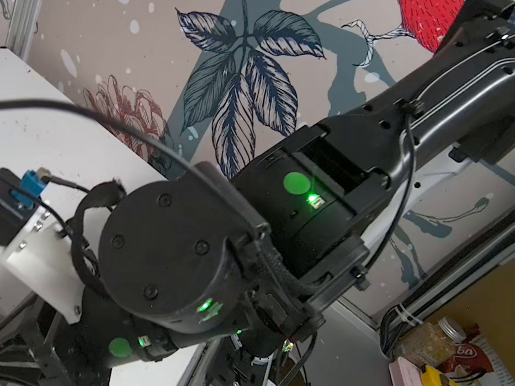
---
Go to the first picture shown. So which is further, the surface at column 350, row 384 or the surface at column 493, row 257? the surface at column 493, row 257
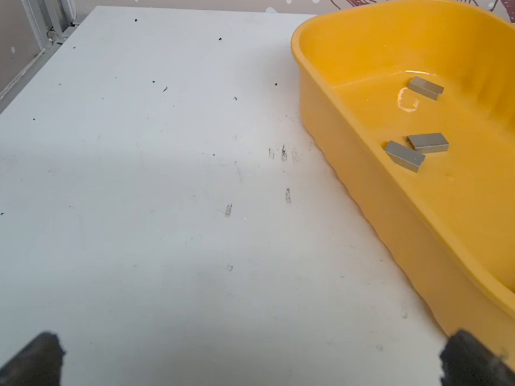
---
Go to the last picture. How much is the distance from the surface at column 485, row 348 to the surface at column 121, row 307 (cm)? 17.2 cm
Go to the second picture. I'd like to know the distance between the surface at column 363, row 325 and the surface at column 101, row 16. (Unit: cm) 40.1 cm
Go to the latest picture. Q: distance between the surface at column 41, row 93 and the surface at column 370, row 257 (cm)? 29.5 cm
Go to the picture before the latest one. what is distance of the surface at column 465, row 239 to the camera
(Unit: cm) 76.6 cm
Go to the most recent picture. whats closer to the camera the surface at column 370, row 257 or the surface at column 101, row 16 the surface at column 370, row 257
